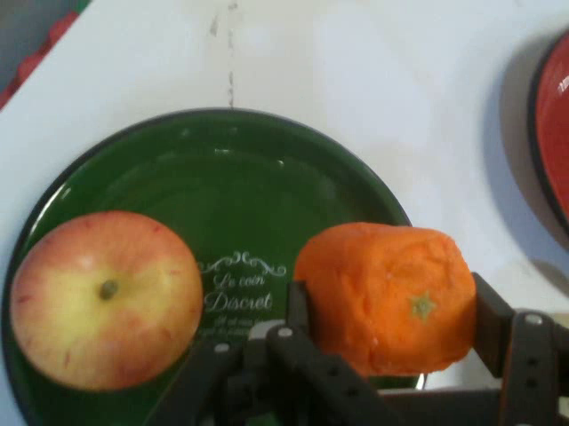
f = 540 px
camera depth of the apple near (106, 297) (centimetres) = 23
camera depth of the spot at (290, 347) (centimetres) = 12
camera depth of the spot at (330, 224) (centimetres) = 33
camera depth of the spot at (200, 217) (centimetres) = 32
camera depth of the spot at (399, 346) (centimetres) = 15
camera depth of the spot at (412, 37) (centimetres) = 39
the spot at (172, 135) depth estimate (centimetres) = 31
line length the apple near (106, 297) to the spot at (330, 224) (centimetres) = 15
